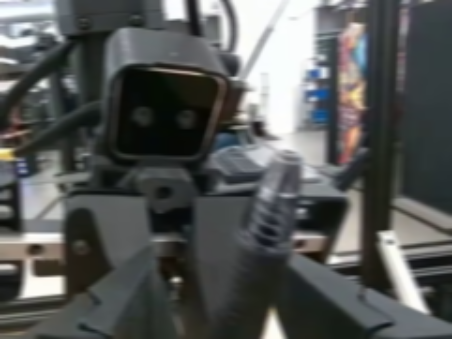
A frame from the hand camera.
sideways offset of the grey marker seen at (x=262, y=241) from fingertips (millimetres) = 10 right
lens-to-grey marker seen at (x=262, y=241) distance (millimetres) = 82
